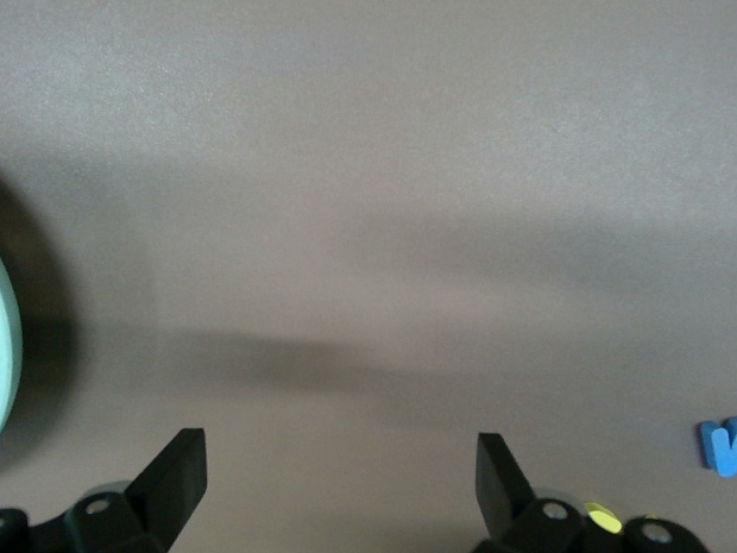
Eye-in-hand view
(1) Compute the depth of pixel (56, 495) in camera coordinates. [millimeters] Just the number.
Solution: 247
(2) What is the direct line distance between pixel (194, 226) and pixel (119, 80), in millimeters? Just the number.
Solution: 71
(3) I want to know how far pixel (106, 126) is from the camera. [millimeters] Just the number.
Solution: 208
